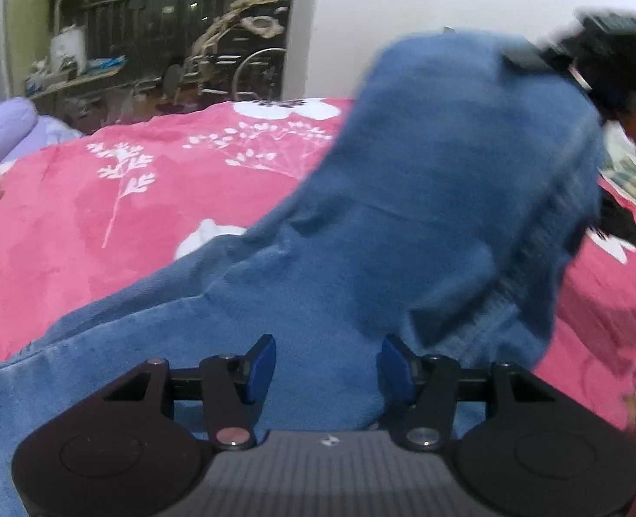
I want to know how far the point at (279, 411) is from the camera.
5.2 in
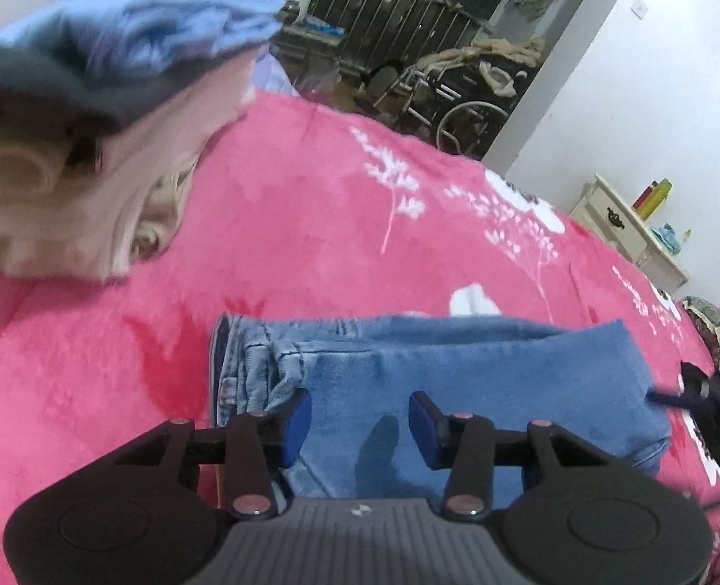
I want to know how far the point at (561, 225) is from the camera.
23.9 in
